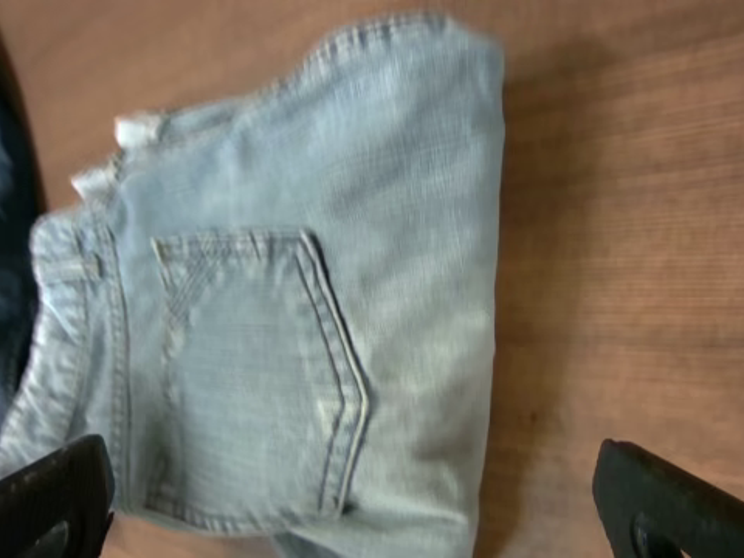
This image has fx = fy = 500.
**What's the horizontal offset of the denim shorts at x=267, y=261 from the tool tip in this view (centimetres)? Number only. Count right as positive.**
-4.0

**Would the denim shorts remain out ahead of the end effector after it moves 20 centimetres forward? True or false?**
false

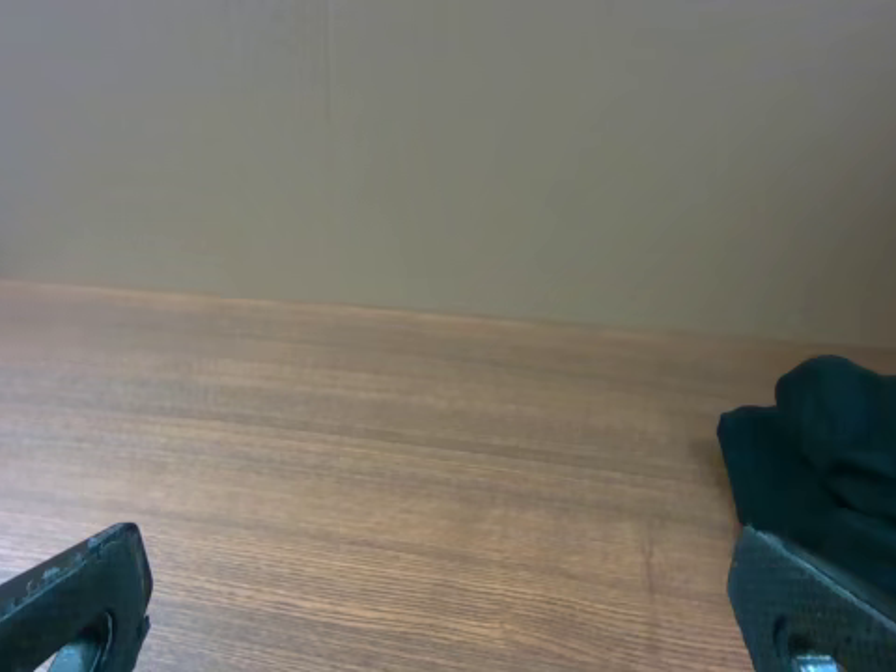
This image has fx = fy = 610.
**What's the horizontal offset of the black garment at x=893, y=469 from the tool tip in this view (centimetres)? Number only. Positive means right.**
22.5

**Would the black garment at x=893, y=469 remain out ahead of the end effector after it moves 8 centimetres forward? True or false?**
true

